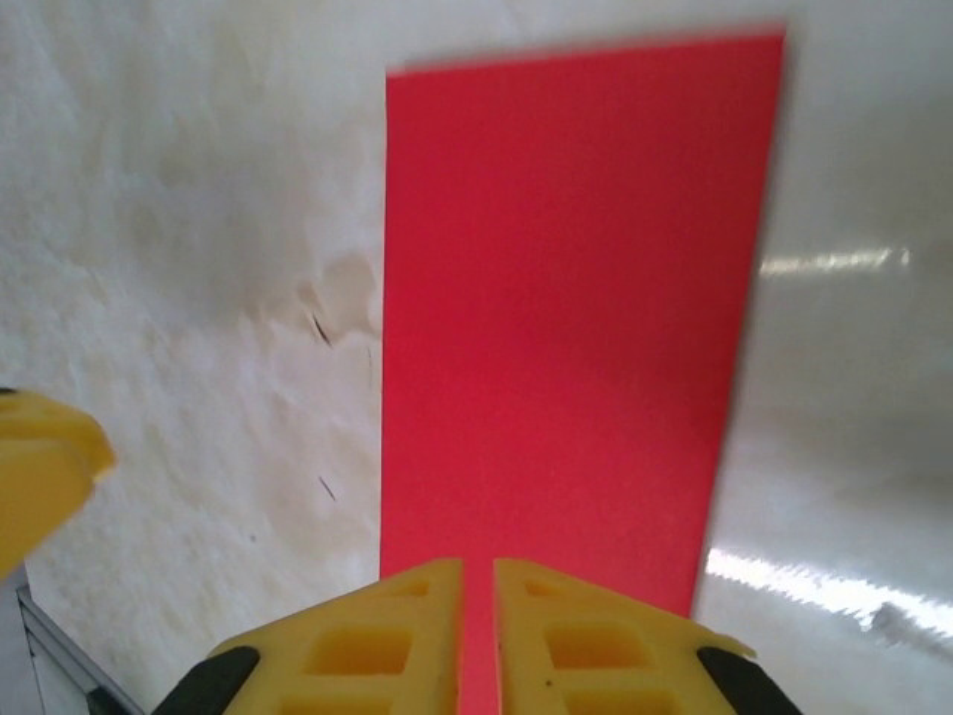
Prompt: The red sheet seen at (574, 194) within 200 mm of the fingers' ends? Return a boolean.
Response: true

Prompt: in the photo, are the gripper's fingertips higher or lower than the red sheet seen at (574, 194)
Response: lower

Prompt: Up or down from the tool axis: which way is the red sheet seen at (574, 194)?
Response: up

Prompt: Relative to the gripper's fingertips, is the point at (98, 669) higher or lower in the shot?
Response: lower

